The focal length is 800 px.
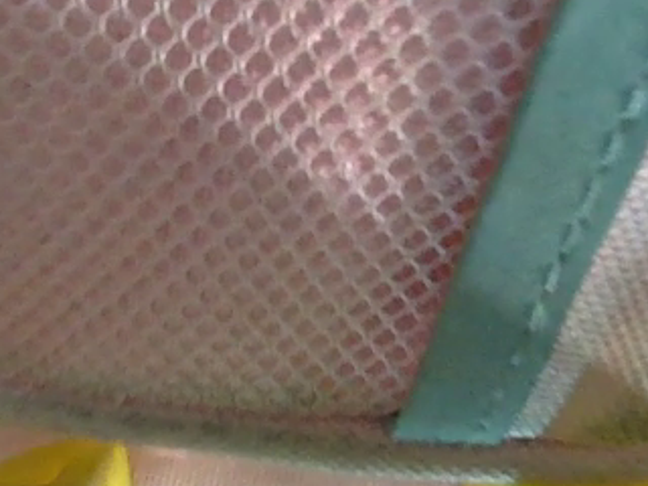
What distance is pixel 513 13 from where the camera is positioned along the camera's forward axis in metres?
0.067

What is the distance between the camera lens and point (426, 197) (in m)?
0.075

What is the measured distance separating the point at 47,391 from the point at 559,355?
54 millimetres

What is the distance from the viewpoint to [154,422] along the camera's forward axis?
0.086 meters

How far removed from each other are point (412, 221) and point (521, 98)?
0.050ft

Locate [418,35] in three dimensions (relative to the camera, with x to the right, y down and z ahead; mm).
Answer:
(8, -18, 67)

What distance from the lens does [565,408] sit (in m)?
0.083

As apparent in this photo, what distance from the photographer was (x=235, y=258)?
78 mm

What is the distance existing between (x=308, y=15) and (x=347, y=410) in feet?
0.135

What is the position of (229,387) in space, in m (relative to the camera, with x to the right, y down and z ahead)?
(-0.010, 0.015, 0.085)

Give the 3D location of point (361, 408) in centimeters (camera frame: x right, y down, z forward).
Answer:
(0.4, 1.7, 8.5)

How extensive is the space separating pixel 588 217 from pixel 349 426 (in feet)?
0.106

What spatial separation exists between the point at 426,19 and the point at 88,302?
0.044m

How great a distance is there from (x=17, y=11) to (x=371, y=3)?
0.031 meters

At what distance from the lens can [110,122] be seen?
2.85 inches

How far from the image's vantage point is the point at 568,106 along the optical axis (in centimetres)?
6.7

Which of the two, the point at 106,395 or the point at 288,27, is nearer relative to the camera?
the point at 288,27

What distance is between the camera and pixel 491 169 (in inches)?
2.86

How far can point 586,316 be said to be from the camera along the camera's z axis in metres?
0.078
